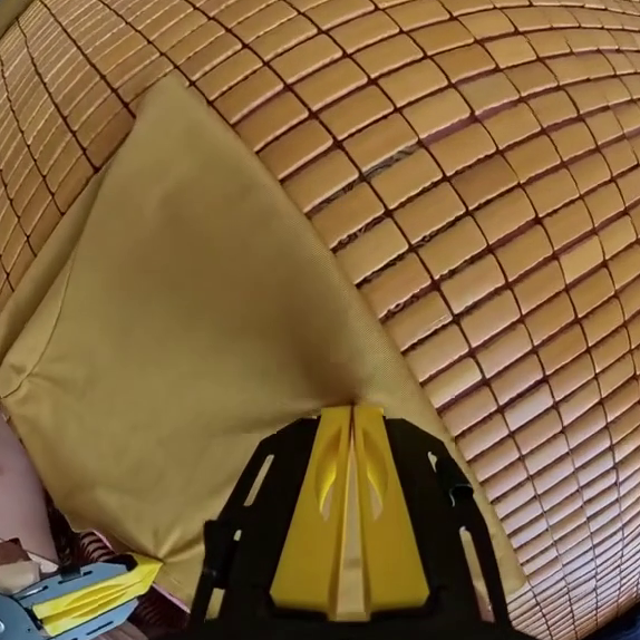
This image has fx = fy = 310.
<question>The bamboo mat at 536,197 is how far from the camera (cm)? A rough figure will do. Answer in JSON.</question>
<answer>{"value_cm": 14}</answer>
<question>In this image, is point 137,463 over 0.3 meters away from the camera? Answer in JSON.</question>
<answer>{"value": false}</answer>
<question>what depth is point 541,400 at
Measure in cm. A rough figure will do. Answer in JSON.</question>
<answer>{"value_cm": 15}</answer>
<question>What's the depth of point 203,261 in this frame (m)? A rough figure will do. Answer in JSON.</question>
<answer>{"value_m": 0.15}</answer>
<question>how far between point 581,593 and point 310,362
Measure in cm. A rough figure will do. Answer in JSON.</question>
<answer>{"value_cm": 38}</answer>
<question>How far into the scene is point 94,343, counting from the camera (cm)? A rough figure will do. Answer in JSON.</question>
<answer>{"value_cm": 16}</answer>
